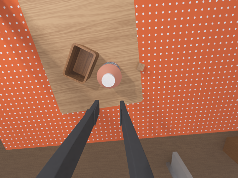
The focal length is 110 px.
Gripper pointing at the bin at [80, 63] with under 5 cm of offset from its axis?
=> Nope.
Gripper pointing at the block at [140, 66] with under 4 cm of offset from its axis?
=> Nope.
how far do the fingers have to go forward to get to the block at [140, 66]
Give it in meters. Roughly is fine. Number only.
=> 0.22
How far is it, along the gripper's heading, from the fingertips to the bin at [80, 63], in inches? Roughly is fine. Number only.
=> 9
